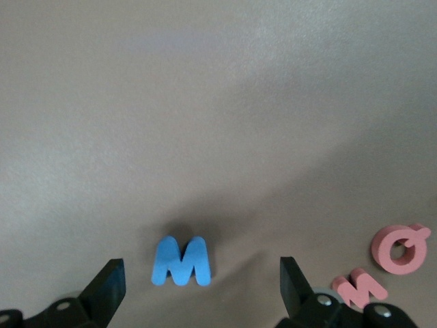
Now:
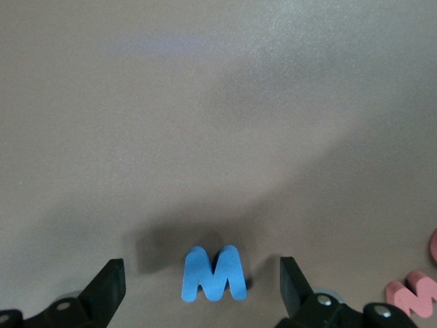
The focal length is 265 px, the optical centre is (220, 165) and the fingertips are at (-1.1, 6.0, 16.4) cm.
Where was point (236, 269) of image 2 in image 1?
[202, 258]
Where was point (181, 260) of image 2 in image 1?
[153, 247]
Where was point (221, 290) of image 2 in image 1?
[187, 276]
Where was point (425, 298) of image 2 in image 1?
[363, 291]
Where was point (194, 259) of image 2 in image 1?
[165, 247]
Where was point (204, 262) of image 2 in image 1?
[174, 250]
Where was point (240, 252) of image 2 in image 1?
[207, 243]
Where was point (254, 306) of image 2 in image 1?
[216, 292]
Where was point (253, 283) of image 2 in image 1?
[218, 272]
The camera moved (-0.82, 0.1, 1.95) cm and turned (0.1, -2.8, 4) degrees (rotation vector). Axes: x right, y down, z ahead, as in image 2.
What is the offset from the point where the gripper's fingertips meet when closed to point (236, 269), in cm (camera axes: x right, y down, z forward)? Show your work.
Same point in image 1: (202, 258)
Lens distortion: small
Corrected for the turn = (202, 258) rotated by (-0.1, 2.8, -4) degrees = (221, 259)
Parallax in x = 221 - 236 = -15 px
Pixels from centre = 221 - 220 = 1 px
Depth = (focal length · move right - pixels from centre · move ahead) / parallax = (265 · (-0.82) - 1 · 1.95) / (-15) = (-217.3 - 1.95) / (-15) = -219.25 / (-15) = 14.6 cm
Right of the camera = (x - centre x) · depth / focal length = (236 - 220) · 14.6 / 265 = 0.9 cm
Down from the camera = (y - centre y) · depth / focal length = (269 - 165) · 14.6 / 265 = 5.7 cm
Offset = (right, down, depth) - fingertips = (0.9, 5.7, 14.6) - (-1.1, 6.0, 16.4) = (2.0, -0.3, -1.8) cm
If I closed now, would that point be between the fingertips? yes
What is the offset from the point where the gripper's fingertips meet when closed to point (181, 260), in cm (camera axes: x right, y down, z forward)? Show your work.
Same point in image 1: (153, 247)
Lens distortion: small
Corrected for the turn = (153, 247) rotated by (-0.1, 2.8, -4) degrees = (172, 251)
Parallax in x = 172 - 181 = -9 px, too small to triangulate
Estimated depth ≈ 16.0 cm
Right of the camera = (x - centre x) · depth / focal length = (181 - 220) · 16.0 / 265 = -2.4 cm
Down from the camera = (y - centre y) · depth / focal length = (260 - 165) · 16.0 / 265 = 5.7 cm
Offset = (right, down, depth) - fingertips = (-2.4, 5.7, 16.0) - (-1.1, 6.0, 16.4) = (-1.3, -0.3, -0.4) cm
If I closed now, would that point be between the fingertips? yes
